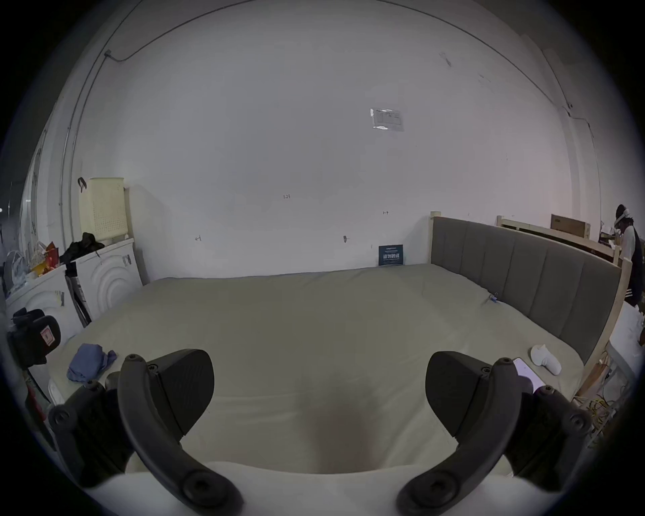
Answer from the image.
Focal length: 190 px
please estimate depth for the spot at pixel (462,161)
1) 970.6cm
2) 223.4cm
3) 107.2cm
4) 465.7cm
3
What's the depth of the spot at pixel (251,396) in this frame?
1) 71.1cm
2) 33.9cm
2
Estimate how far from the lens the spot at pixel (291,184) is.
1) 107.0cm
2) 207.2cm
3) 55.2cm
1
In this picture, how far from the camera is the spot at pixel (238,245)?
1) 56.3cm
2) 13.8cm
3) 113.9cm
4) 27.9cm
3
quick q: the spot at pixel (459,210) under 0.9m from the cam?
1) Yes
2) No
2
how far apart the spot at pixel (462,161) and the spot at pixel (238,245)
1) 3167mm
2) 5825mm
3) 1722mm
3
